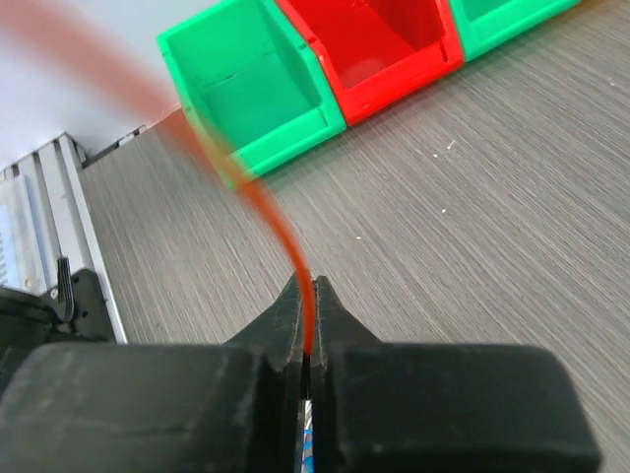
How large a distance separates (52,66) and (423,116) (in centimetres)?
40.6

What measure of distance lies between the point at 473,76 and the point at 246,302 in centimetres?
29.8

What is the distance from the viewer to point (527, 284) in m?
0.276

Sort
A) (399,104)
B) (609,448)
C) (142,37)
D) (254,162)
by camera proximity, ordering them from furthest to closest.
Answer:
(142,37) > (399,104) > (254,162) > (609,448)

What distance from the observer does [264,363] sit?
0.134 feet

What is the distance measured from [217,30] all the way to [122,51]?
0.438 feet

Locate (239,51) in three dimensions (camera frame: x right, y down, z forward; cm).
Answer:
(-8.5, -20.4, 42.5)

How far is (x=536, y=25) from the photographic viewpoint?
37.4 centimetres

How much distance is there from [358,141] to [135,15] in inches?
11.59

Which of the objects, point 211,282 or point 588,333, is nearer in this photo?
point 588,333

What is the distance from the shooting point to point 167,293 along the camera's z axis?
1.137ft

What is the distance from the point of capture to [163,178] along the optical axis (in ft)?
1.342

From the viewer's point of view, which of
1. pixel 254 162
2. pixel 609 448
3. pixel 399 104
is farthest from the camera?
pixel 399 104

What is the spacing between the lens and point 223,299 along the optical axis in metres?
0.330

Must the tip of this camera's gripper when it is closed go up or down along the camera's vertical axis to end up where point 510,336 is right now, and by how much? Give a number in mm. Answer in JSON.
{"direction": "down", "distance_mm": 51}

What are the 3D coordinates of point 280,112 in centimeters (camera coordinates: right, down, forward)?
(-3.8, -13.0, 40.5)

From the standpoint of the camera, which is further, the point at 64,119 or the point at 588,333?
the point at 64,119

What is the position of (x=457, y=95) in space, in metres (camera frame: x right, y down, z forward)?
(0.133, -0.133, 0.362)

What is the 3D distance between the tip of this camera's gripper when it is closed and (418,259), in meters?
0.175

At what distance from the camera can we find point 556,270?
275mm

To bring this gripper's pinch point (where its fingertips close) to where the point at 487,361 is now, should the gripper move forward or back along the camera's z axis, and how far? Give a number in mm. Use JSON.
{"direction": "back", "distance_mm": 116}

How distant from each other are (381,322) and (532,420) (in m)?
0.266

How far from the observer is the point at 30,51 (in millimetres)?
404

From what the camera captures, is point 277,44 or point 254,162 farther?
point 277,44

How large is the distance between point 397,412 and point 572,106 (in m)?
0.386

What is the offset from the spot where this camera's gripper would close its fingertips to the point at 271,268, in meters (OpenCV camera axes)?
(-0.036, 0.010, 0.182)

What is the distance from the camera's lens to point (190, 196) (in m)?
0.389
